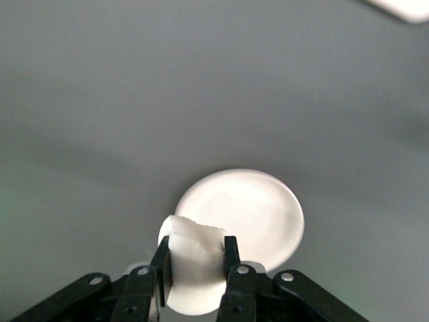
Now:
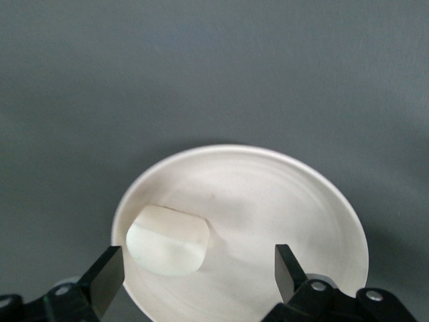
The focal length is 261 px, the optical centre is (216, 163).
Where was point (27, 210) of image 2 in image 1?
[114, 216]
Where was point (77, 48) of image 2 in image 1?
[151, 127]
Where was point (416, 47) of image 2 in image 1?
[313, 121]
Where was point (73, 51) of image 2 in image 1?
[148, 129]
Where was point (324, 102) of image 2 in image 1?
[277, 146]
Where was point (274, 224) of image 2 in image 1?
[258, 205]
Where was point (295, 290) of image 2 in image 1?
on the gripper
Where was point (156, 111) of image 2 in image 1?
[194, 155]
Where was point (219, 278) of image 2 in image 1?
hidden
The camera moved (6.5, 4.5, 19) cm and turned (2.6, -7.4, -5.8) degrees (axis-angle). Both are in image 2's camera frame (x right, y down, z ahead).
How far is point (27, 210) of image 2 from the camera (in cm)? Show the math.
In image 1: (114, 216)
Lens distortion: small
With the camera's turn undone = (114, 216) rotated by (-2.6, 7.4, 5.8) degrees = (145, 217)
Shift in x = 145 - 27 = 118 px
Pixels from centre = 145 - 216 = -71 px
Depth = (focal length × move right - pixels from centre × move ahead) / shift = (261 × 6.5 - (-71) × 19) / 118 = (1696.5 - (-1349)) / 118 = 3045.5 / 118 = 25.8 cm
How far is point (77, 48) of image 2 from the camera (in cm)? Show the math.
In image 1: (151, 127)
Lens distortion: small
With the camera's turn undone = (151, 127) rotated by (-2.6, 7.4, 5.8) degrees = (189, 135)
Shift in x = 189 - 77 = 112 px
Pixels from centre = 189 - 216 = -27 px
Depth = (focal length × move right - pixels from centre × move ahead) / shift = (261 × 6.5 - (-27) × 19) / 112 = (1696.5 - (-513)) / 112 = 2209.5 / 112 = 19.7 cm
